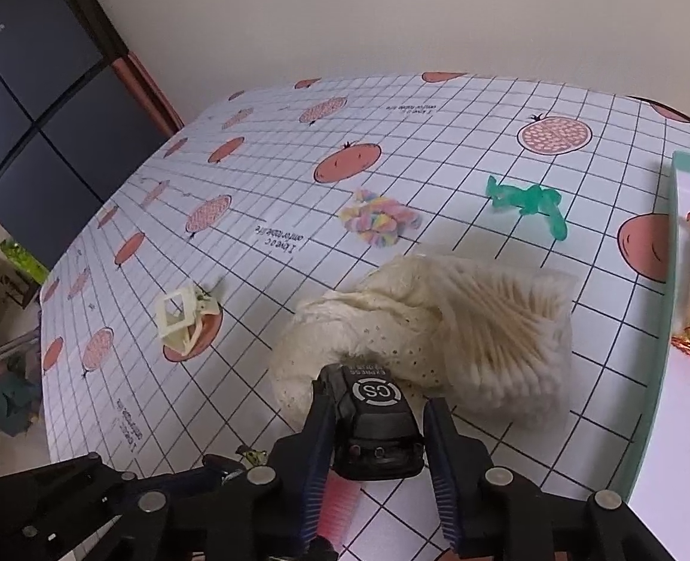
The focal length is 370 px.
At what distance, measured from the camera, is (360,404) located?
11.9 cm

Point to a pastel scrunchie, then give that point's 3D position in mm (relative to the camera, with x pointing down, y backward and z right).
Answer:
(377, 219), at (-39, -234, 21)

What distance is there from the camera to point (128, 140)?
1.392 metres

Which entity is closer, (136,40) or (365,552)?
(365,552)

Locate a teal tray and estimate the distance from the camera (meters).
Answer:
[662, 366], 0.110 meters

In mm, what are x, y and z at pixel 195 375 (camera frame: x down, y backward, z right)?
(71, -263, -118)

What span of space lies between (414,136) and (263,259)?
0.188 meters

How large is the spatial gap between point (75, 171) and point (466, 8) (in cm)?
156.3

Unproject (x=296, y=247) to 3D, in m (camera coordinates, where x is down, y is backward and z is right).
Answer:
(-0.027, -0.304, -0.040)

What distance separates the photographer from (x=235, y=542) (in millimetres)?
55

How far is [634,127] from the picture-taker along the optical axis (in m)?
0.235

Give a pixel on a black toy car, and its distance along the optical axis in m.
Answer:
(375, 393), 0.126 m

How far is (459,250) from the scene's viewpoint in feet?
0.758

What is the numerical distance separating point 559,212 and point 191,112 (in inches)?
62.58

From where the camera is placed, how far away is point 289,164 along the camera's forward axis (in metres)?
0.411

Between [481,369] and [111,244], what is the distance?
24.90 inches

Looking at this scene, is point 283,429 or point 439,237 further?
point 439,237

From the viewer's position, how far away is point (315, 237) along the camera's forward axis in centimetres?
30.1

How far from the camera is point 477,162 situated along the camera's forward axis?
280mm

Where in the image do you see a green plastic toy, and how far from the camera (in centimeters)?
(530, 199), 21.6 centimeters

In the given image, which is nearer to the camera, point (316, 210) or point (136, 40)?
point (316, 210)
